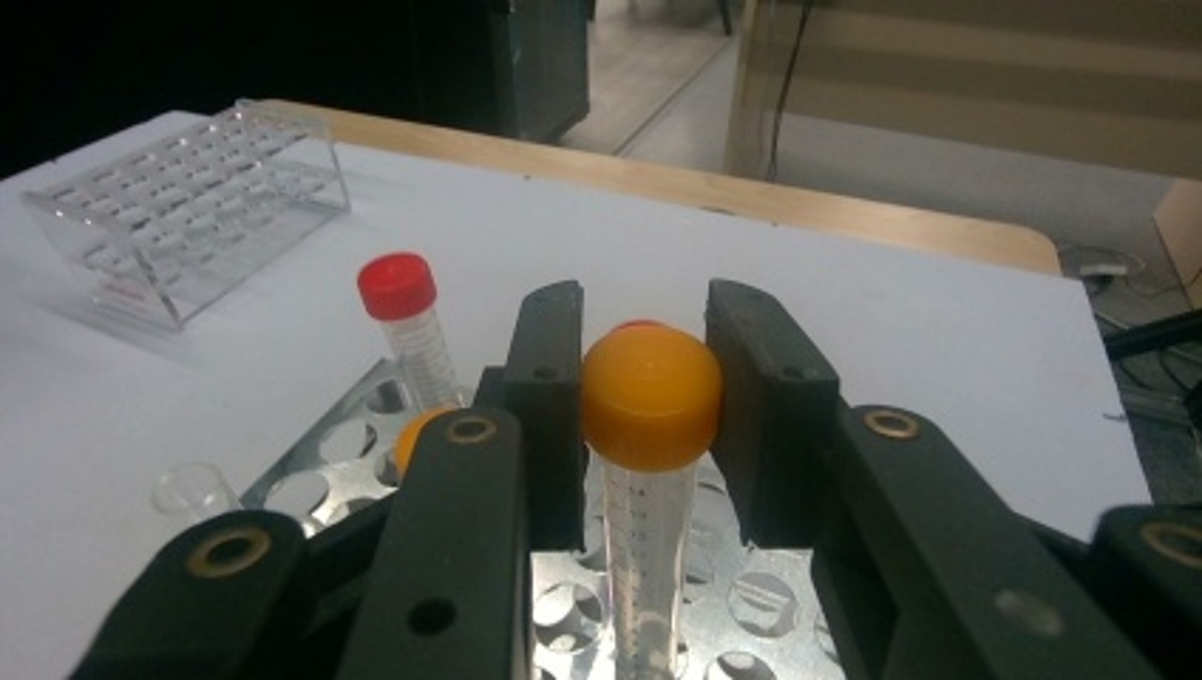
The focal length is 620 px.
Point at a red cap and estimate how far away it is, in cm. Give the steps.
Location: (398, 290)
Edges: (364, 297), (429, 275)
Size in pixels = sqrt((429 - 364)**2 + (297 - 275)**2) = 69 px
Physical size ~ 1.9 cm
Distance from the camera = focal length * physical size / size in pixels = 620 * 1.9 / 69 = 17.1 cm
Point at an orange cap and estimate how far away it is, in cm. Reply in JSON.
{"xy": [653, 375], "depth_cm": 9.0}
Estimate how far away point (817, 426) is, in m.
0.077
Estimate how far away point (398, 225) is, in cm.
45.3
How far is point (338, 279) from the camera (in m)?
0.403
